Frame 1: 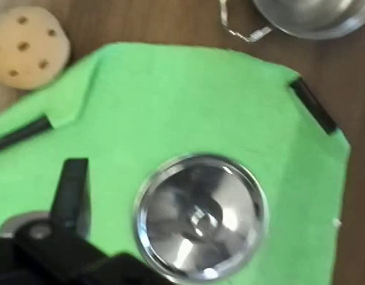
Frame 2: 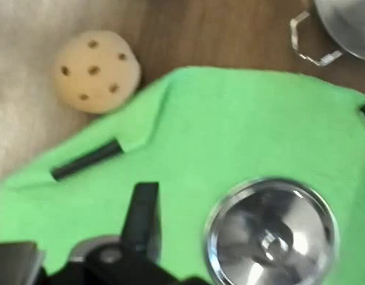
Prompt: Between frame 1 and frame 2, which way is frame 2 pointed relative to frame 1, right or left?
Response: left

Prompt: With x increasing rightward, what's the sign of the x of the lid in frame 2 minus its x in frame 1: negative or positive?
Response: positive

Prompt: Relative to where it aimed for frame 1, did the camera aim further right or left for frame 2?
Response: left

